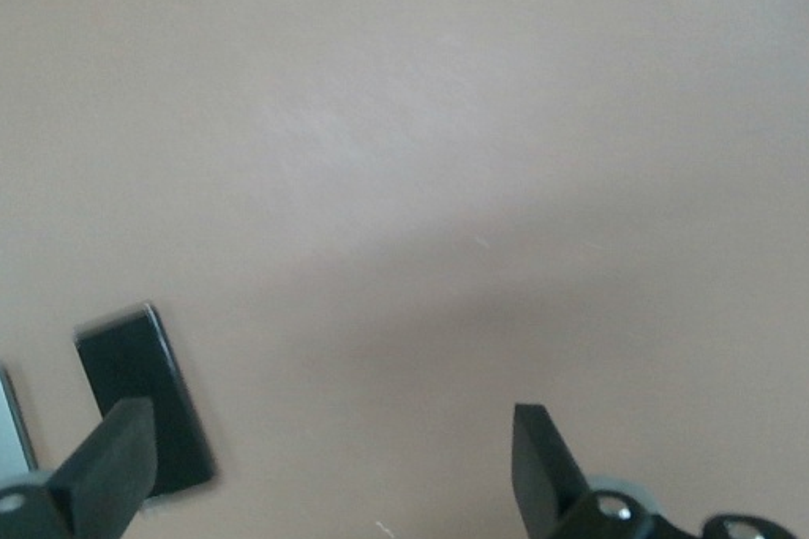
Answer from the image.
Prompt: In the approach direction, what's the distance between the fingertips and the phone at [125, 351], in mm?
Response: 334 mm

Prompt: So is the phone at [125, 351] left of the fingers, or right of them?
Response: left

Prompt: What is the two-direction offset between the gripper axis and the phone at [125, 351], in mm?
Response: 198 mm to the left / 110 mm down

